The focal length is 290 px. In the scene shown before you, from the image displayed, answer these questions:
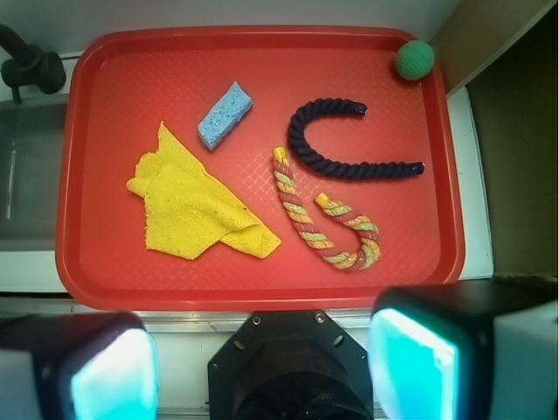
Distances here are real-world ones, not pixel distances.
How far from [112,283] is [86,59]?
0.791ft

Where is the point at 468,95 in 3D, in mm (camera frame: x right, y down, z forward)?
(237, -138, 318)

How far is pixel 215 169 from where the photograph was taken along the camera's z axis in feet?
0.958

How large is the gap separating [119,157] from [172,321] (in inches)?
6.86

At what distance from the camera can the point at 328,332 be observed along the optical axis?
24.9cm

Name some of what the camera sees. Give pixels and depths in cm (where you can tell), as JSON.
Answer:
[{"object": "dark faucet", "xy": [31, 66], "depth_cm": 27.1}, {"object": "blue sponge", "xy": [224, 115], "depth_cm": 28.6}, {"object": "green ball", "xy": [415, 59], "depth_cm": 28.0}, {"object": "red tray", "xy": [261, 288], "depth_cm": 27.8}, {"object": "striped rope", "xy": [341, 213]}, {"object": "dark navy rope", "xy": [298, 136]}]

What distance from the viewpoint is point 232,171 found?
0.958ft

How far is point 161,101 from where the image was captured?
0.301 meters

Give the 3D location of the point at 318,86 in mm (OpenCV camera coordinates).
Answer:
(57, -138, 307)

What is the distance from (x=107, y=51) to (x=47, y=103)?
89 millimetres

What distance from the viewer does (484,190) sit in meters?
0.305

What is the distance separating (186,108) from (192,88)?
0.078 ft

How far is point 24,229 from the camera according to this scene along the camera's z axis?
0.931 ft

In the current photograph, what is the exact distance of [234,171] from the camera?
292 mm

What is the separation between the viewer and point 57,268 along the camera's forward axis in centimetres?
26.1
